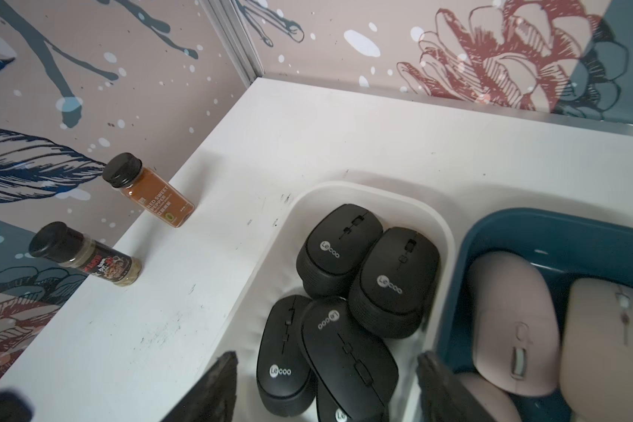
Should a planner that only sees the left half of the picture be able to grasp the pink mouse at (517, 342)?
no
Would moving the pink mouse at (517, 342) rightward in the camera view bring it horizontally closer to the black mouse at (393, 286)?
no
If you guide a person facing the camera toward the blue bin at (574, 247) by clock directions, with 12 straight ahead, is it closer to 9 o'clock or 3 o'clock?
9 o'clock
